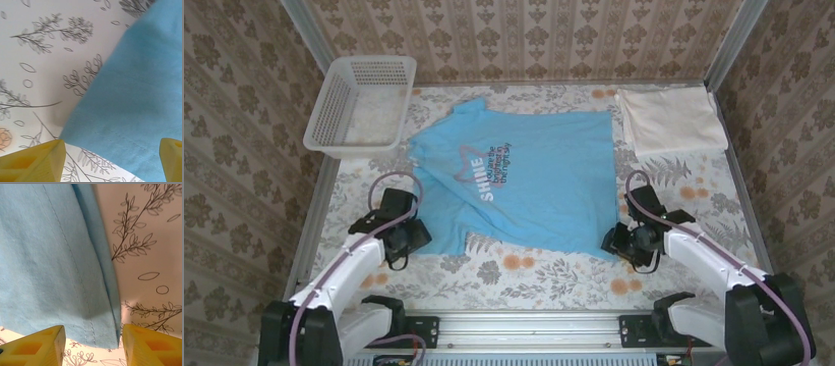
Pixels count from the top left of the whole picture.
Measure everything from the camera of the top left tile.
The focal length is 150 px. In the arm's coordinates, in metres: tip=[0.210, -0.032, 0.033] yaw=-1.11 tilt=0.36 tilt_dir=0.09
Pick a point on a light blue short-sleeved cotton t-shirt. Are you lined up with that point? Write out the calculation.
Light blue short-sleeved cotton t-shirt: at (165, 87)
Spot straight below the gripper: (108, 132)
Error right in the image ~ 0.045 m
Error up in the image ~ 0.035 m
Image right, in the arm's axes = (cos(yaw), sin(yaw)) = (cos(-1.11), sin(-1.11)) = (0.445, -0.896)
Image up, in the arm's axes = (-sin(yaw), cos(yaw)) = (0.896, 0.445)
Move = error right * image right + error up * image up = 0.045 * (0.445, -0.896) + 0.035 * (0.896, 0.445) = (0.051, -0.025) m
Goal = tip + move = (0.210, -0.032) + (0.051, -0.025) = (0.261, -0.057) m
Length of the move = sqrt(0.051**2 + (-0.025)**2) = 0.057 m
Lined up (within 0.02 m)? 0.057 >= 0.02, so no
